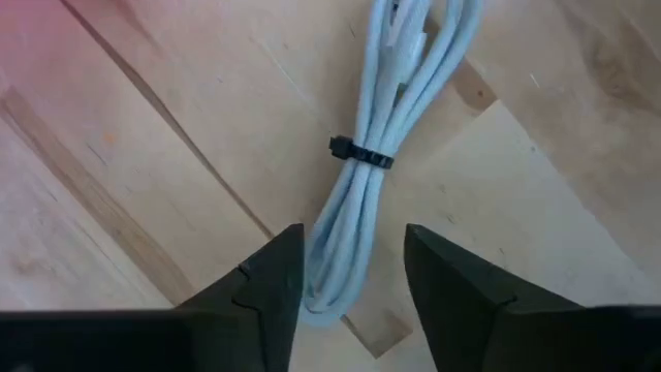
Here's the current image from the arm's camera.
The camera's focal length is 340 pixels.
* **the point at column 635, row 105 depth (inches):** 4.1
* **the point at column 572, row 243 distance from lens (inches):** 4.3
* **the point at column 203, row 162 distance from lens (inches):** 4.5
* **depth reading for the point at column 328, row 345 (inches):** 4.6
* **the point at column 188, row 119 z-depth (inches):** 4.4
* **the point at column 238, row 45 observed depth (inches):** 4.3
